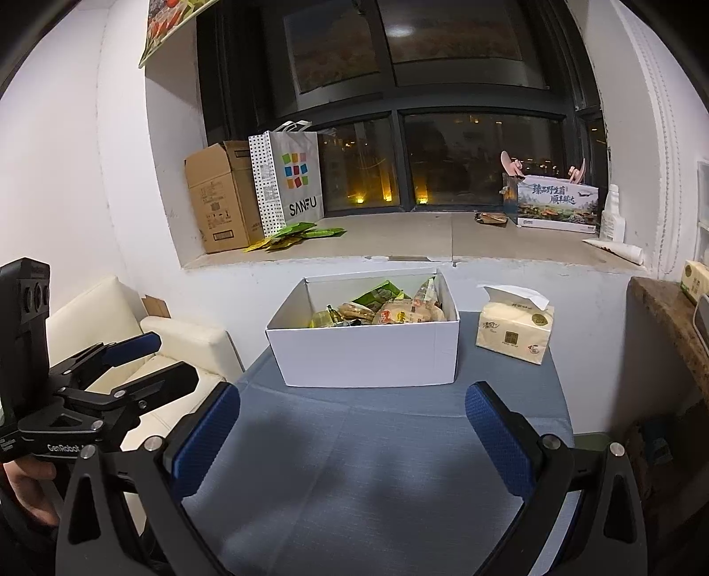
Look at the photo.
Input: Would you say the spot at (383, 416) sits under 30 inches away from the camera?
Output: Yes.
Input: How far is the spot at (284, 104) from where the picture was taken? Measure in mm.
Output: 1085 millimetres.
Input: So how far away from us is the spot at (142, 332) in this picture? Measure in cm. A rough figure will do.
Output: 109 centimetres.
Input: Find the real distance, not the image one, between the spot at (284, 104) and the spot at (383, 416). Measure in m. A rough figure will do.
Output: 1.44 metres.
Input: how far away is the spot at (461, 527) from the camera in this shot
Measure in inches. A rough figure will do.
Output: 8 inches.
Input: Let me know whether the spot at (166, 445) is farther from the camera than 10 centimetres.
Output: No.
